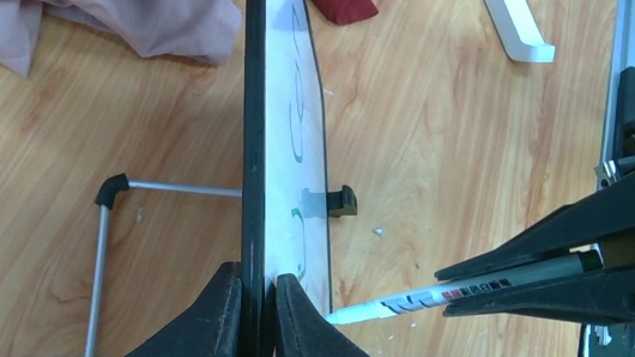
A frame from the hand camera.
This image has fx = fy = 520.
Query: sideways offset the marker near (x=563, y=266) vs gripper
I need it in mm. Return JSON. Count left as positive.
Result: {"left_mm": -122}
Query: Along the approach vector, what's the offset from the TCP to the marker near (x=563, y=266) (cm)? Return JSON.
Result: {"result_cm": 3.7}
